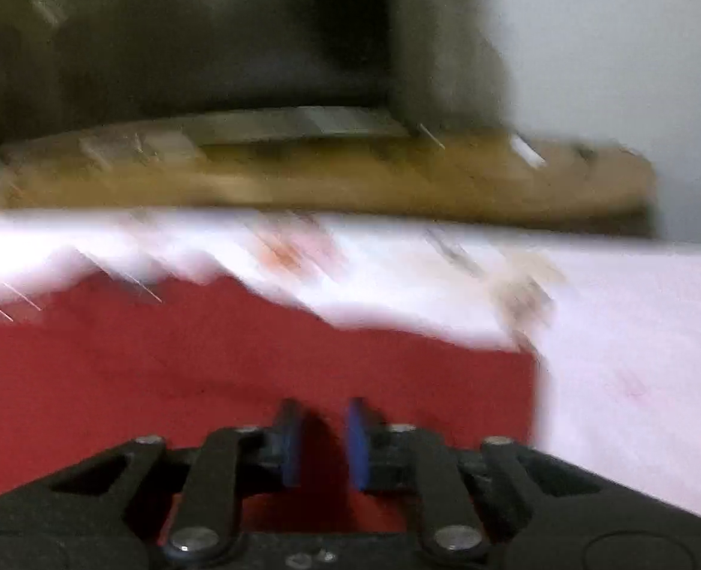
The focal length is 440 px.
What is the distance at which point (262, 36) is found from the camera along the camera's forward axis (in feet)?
2.184

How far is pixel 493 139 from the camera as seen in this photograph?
0.821m

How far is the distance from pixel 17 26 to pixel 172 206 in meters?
0.707

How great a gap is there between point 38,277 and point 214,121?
1.849 ft

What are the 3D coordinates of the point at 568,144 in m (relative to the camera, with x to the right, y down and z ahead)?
(0.448, -0.289, 0.804)

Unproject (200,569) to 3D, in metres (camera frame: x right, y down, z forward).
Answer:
(-0.019, 0.037, 0.047)

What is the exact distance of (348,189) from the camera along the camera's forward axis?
656 millimetres

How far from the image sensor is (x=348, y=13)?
616mm

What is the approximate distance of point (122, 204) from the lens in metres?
0.726

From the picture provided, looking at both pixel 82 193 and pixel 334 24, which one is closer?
pixel 334 24

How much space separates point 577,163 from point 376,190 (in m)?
0.397

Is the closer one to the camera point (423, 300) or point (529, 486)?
point (529, 486)

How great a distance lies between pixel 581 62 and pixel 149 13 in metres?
0.870

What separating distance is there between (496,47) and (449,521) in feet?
3.159

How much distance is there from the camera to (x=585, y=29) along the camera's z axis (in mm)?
723

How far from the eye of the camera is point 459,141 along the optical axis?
813 millimetres

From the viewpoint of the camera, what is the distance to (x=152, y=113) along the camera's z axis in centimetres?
79.1

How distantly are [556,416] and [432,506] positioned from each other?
0.434 ft

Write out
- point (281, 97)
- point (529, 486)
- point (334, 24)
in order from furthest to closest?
point (281, 97) > point (334, 24) > point (529, 486)

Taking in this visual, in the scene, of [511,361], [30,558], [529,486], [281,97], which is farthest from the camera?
[281,97]

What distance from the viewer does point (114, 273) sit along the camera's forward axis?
11.40 inches

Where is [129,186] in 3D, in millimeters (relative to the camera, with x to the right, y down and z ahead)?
(-428, -197, 782)
